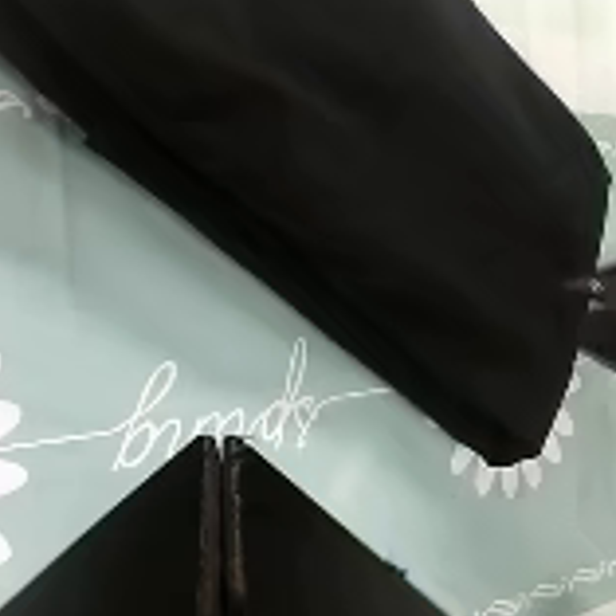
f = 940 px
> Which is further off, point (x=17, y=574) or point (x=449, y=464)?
Point (x=449, y=464).
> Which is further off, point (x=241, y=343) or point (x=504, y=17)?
Point (x=504, y=17).
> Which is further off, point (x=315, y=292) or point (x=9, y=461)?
Point (x=315, y=292).
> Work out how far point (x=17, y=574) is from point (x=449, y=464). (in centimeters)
21.2 centimetres.
